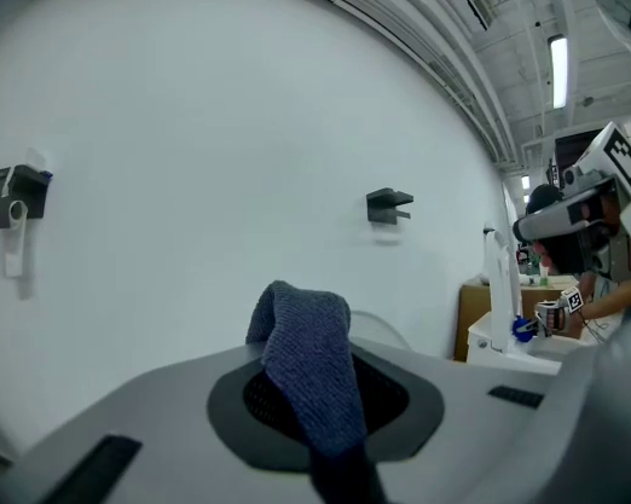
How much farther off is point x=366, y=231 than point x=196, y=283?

From the camera, point x=366, y=231 is more distant than point x=196, y=283 by 25.3 cm.

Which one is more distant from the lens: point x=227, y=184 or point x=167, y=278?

Comparing point x=227, y=184 with point x=167, y=278, the object at greater depth is point x=227, y=184.

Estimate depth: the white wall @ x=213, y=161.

The picture puts the white wall @ x=213, y=161 at a depth of 39.1 cm.

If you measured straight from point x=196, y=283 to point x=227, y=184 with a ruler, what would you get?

Straight-line distance, point x=196, y=283 to point x=227, y=184: 24.6 cm.

